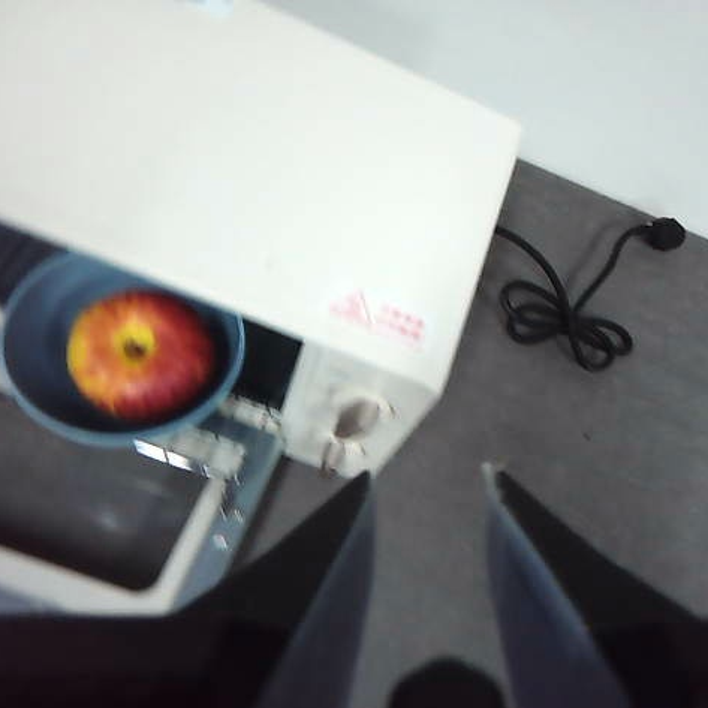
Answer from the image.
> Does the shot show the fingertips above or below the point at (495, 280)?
Below.
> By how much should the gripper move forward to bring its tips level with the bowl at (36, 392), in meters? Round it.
0.20 meters.
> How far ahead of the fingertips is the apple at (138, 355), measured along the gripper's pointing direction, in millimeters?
216 millimeters.
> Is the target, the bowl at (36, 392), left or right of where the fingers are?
Left.
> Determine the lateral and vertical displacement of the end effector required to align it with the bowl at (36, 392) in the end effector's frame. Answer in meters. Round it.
Left: 0.21 meters, down: 0.07 meters.
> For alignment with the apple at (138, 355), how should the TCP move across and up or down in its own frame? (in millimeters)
Left: 155 millimeters, down: 55 millimeters.
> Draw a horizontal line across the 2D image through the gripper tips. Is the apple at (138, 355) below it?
No.
